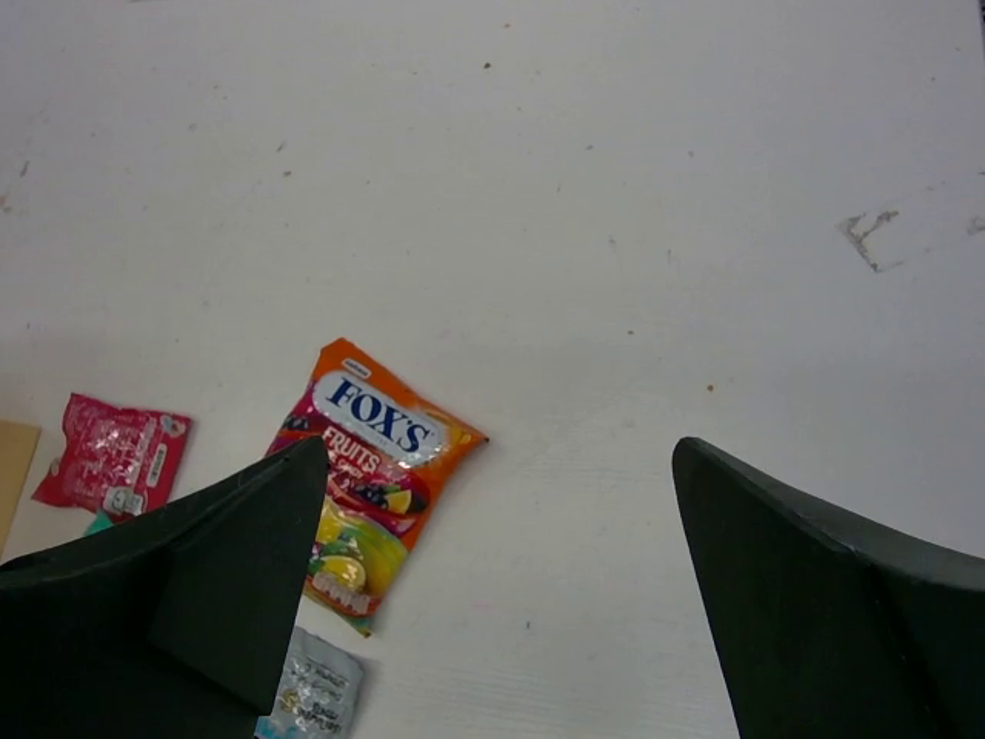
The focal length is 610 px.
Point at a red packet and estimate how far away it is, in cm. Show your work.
Position in the image: (111, 456)
Edge pixels: (65, 447), (176, 474)
Span in the image = sqrt((176 - 65)^2 + (474 - 447)^2) = 114 px
Actual span: about 8.8 cm
Distance from the camera = focal length * actual span / span in the image = 610 * 8.8 / 114 = 47.1 cm
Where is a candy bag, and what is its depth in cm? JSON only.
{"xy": [377, 476], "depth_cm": 38.7}
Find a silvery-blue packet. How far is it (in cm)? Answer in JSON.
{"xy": [317, 693], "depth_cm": 38.6}
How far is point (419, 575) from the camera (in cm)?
40.3
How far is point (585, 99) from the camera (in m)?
0.478
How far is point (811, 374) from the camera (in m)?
0.401
